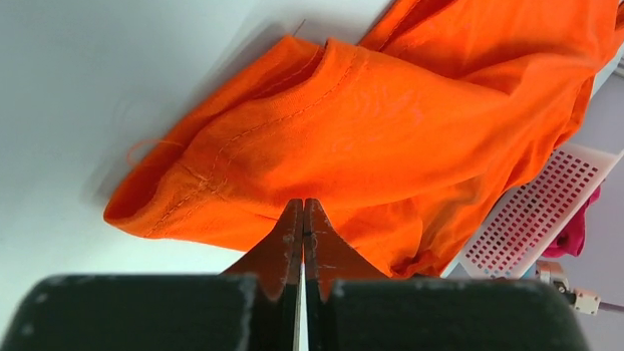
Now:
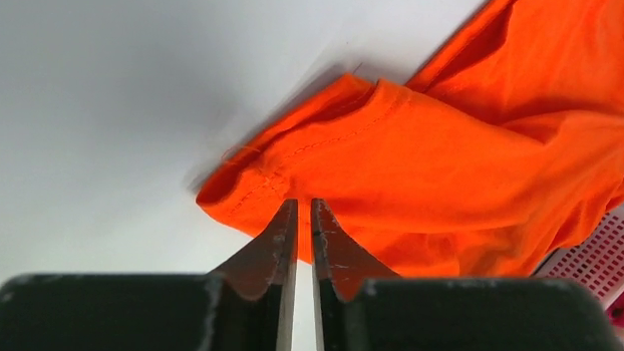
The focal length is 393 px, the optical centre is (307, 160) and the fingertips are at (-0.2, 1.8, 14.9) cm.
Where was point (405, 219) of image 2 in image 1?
[367, 192]
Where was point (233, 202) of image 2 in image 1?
[157, 211]
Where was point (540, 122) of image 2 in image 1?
[503, 72]
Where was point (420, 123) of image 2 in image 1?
[379, 89]
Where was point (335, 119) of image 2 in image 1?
[276, 96]
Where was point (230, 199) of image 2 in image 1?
[152, 208]
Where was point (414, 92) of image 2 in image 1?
[370, 52]
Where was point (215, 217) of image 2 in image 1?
[135, 233]
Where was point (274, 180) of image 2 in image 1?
[208, 177]
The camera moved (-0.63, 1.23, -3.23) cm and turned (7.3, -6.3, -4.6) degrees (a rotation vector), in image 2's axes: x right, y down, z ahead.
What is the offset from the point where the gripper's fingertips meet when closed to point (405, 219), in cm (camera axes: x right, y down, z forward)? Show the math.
Same point in image 1: (367, 192)
Lens distortion: small
Without the rotation = (367, 192) rotated by (-7.3, 6.3, 4.6) degrees = (409, 251)
Disparity in y = 251 − 219 = 32 px
Pixels from centre = 251 − 160 = 91 px
Depth = (focal length × move down − pixels from centre × move ahead) / disparity = (393 × 1.23 − 91 × (-3.23)) / 32 = (483.39 − (-293.93)) / 32 = 777.32 / 32 = 24.3 cm
Right of the camera = (x − centre x) × depth / focal length = (405 − 307) × 24.3 / 393 = 6.1 cm
Down from the camera = (y − centre y) × depth / focal length = (219 − 160) × 24.3 / 393 = 3.6 cm
Offset = (right, down, depth) − fingertips = (6.1, 3.6, 24.3) − (-0.2, 1.8, 14.9) = (6.3, 1.8, 9.4) cm
Between the fingers? no
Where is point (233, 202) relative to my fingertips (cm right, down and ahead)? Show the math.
Same point in image 1: (157, 211)
Lens distortion: small
Without the rotation = (157, 211) rotated by (-7.3, 6.3, 4.6) degrees = (196, 250)
Disparity in y = 250 − 202 = 48 px
Pixels from centre = 250 − 160 = 90 px
Depth = (focal length × move down − pixels from centre × move ahead) / disparity = (393 × 1.23 − 90 × (-3.23)) / 48 = (483.39 − (-290.7)) / 48 = 774.09 / 48 = 16.1 cm
Right of the camera = (x − centre x) × depth / focal length = (233 − 307) × 16.1 / 393 = -3.0 cm
Down from the camera = (y − centre y) × depth / focal length = (202 − 160) × 16.1 / 393 = 1.7 cm
Offset = (right, down, depth) − fingertips = (-3.0, 1.7, 16.1) − (-0.2, 1.8, 14.9) = (-2.8, -0.1, 1.2) cm
Between the fingers? maybe
